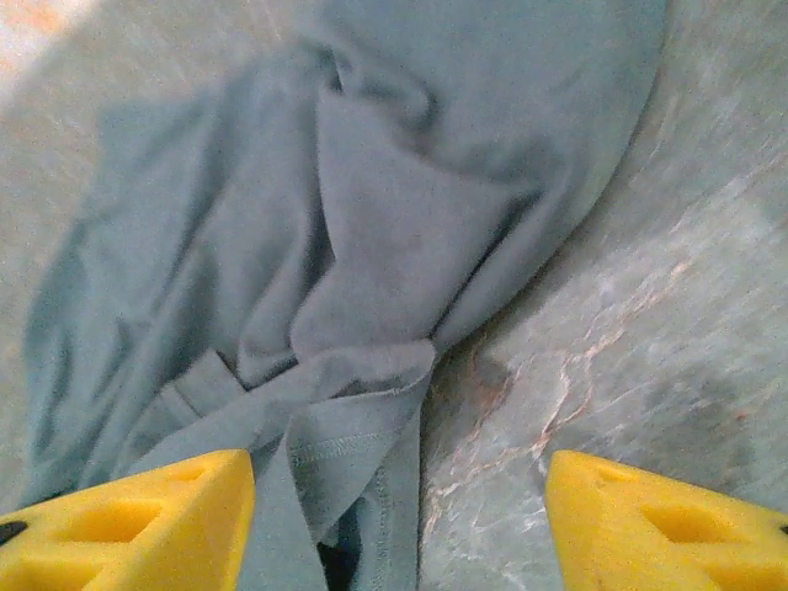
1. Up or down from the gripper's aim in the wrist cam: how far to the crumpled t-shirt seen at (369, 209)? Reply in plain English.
A correction of 2.0 centimetres up.
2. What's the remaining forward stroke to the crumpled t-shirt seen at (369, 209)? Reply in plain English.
The crumpled t-shirt seen at (369, 209): 11.0 centimetres.
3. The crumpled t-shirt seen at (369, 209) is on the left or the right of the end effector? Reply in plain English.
That's left.
